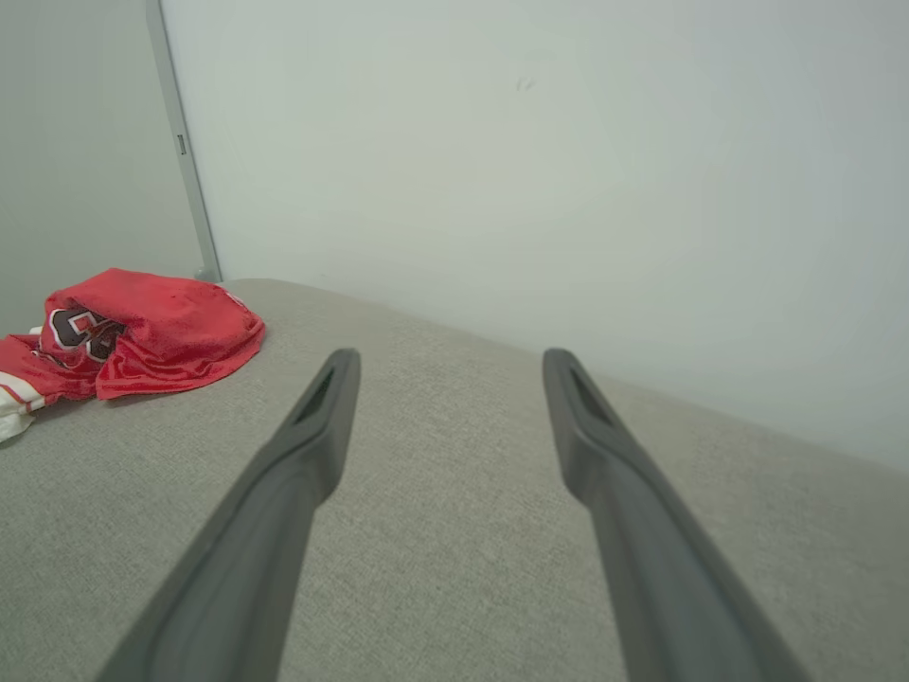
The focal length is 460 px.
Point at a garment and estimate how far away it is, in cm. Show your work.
Pixel: (128, 332)
Edges: (86, 279), (120, 397)
Apparent size = √((120 − 86)² + (397 − 279)²) = 123 px
Real size ≈ 10.2 cm
Depth = focal length × real size / apparent size = 460 × 10.2 / 123 = 38.1 cm
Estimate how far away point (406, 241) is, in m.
0.709
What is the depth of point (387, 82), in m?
0.623
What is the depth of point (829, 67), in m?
0.383
